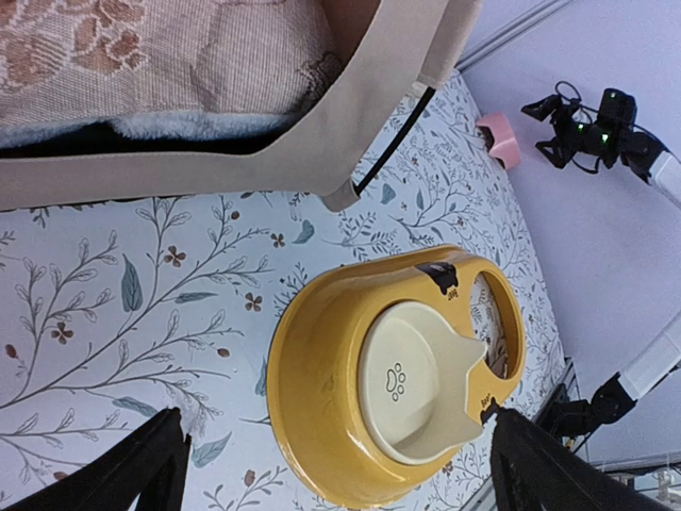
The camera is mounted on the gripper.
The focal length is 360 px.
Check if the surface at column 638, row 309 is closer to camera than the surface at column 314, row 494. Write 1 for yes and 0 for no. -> 0
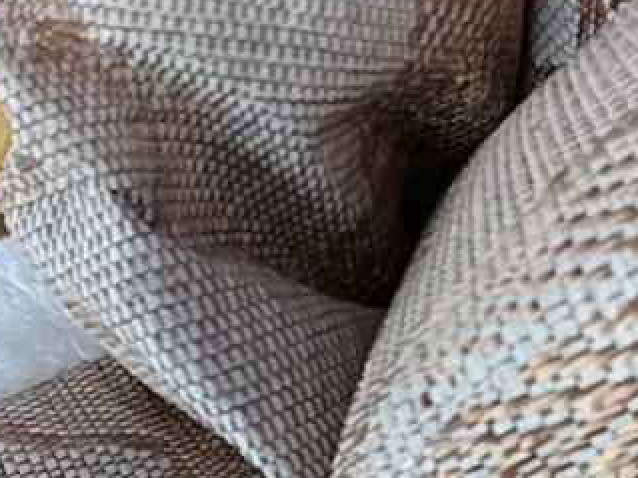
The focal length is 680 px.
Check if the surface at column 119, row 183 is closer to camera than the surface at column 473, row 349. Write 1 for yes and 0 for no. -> 0
